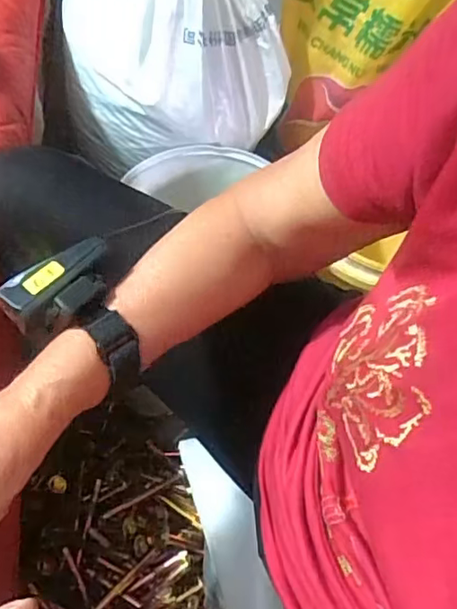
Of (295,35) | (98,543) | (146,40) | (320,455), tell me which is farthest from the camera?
(295,35)

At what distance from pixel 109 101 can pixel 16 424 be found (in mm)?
563

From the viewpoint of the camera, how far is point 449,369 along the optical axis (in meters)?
0.260

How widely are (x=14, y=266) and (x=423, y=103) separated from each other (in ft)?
1.081

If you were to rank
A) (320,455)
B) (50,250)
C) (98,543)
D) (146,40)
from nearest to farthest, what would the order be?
(320,455) < (50,250) < (98,543) < (146,40)

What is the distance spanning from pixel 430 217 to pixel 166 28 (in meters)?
0.534

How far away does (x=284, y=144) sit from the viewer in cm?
88.9

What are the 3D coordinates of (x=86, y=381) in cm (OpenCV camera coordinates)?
(-8.1, 4.3, 31.1)

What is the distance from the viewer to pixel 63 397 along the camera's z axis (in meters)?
0.303

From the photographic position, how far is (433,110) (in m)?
0.263

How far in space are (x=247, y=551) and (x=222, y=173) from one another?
1.676ft

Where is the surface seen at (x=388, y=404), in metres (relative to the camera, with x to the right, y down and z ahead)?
(0.076, 0.049, 0.288)

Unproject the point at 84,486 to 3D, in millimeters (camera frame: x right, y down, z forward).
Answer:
(-184, 229, 699)

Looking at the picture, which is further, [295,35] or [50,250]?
[295,35]

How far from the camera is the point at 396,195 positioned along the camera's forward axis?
0.296 meters

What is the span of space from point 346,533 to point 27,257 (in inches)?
12.16

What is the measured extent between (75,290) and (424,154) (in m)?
0.196

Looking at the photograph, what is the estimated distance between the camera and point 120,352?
0.324m

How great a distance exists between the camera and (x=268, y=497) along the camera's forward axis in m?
0.383

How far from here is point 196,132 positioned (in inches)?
30.21

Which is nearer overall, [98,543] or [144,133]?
[98,543]

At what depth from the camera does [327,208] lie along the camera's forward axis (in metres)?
0.332

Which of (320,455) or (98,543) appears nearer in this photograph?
(320,455)
